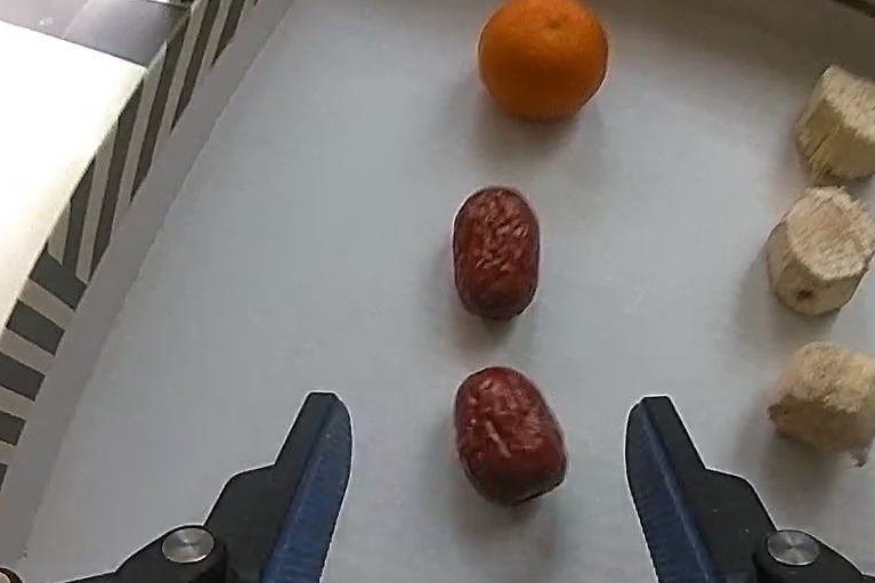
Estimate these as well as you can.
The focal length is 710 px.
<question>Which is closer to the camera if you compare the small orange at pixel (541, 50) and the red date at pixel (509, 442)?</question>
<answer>Pretty sure it's the red date.</answer>
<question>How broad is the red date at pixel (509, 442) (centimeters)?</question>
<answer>Around 2.0 cm, I'd say.</answer>
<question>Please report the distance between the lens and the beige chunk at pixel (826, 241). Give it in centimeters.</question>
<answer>Close to 14.8 cm.</answer>
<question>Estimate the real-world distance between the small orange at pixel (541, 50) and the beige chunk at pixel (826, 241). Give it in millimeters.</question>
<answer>roughly 79 mm</answer>
